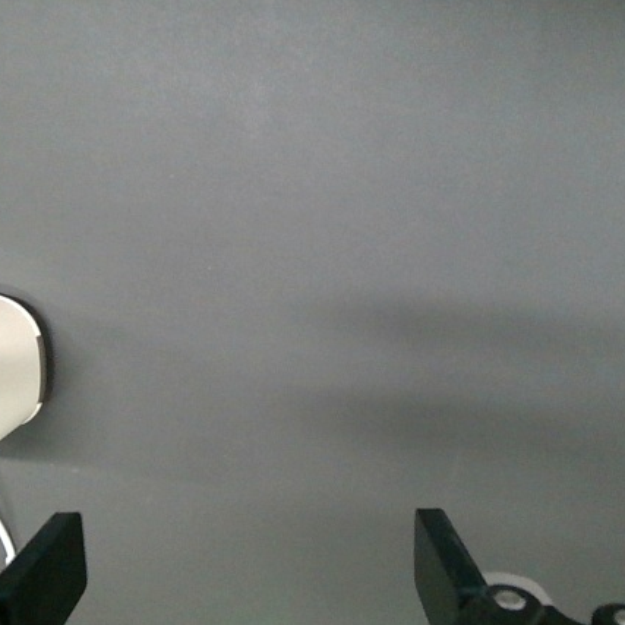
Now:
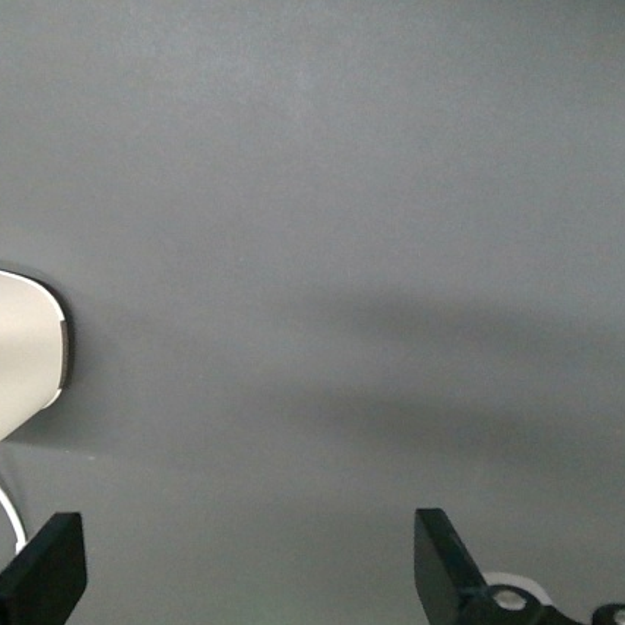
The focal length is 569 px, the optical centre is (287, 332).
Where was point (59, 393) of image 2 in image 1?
[39, 407]
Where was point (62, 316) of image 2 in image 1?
[38, 332]
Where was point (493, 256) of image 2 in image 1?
[455, 255]
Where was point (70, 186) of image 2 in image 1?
[41, 205]
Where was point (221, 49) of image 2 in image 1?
[178, 65]
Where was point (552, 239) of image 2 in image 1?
[511, 235]
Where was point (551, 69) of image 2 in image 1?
[498, 69]
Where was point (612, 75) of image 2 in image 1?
[558, 72]
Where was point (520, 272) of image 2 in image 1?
[482, 269]
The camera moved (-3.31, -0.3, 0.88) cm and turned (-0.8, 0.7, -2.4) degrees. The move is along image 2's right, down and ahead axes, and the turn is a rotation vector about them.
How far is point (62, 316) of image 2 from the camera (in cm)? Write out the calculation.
In image 1: (38, 332)
Lens distortion: small
Corrected for the turn = (38, 332) rotated by (0.8, -0.7, 2.4) degrees = (30, 313)
Disparity in x = 30 − 62 = -32 px
Pixels from centre = 30 − 287 = -257 px
Depth = (focal length × move right − pixels from centre × move ahead) ÷ disparity = (569 × (-3.31) − (-257) × 0.88) ÷ (-32) = (-1883.39 − (-226.16)) ÷ (-32) = -1657.23 ÷ (-32) = 51.8 cm
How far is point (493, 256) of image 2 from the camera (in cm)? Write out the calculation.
In image 1: (455, 255)
Lens distortion: small
Corrected for the turn = (455, 255) rotated by (0.8, -0.7, 2.4) degrees = (451, 254)
Disparity in x = 451 − 493 = -42 px
Pixels from centre = 451 − 287 = 164 px
Depth = (focal length × move right − pixels from centre × move ahead) ÷ disparity = (569 × (-3.31) − 164 × 0.88) ÷ (-42) = (-1883.39 − 144.32) ÷ (-42) = -2027.71 ÷ (-42) = 48.3 cm
